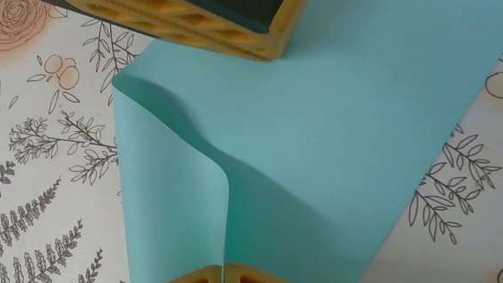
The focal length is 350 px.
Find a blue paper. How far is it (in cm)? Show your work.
Pixel: (323, 135)
Edges: (117, 124), (454, 124)
Span in pixels = 454 - 117 = 337 px
Real span: about 10.2 cm
Distance from the camera = focal length * real span / span in pixels = 350 * 10.2 / 337 = 10.6 cm
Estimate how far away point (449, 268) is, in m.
0.088
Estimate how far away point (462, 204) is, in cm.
9.0
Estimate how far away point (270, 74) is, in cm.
10.9
